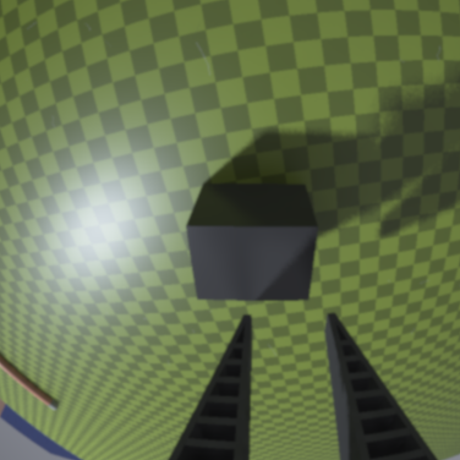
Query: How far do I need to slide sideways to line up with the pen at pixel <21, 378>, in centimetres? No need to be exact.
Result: Should be 26 cm to the left.
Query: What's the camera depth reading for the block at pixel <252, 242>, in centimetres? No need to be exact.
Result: Approximately 10 cm.
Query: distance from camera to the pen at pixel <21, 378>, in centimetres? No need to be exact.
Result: Roughly 21 cm from the viewpoint.
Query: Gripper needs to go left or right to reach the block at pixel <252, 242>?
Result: The answer is left.
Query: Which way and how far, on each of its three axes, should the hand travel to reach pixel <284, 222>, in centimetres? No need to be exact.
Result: 0 cm to the left, 4 cm up and 1 cm forward in the hand's frame.
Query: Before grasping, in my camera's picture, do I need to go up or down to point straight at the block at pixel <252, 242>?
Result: In the picture, up.
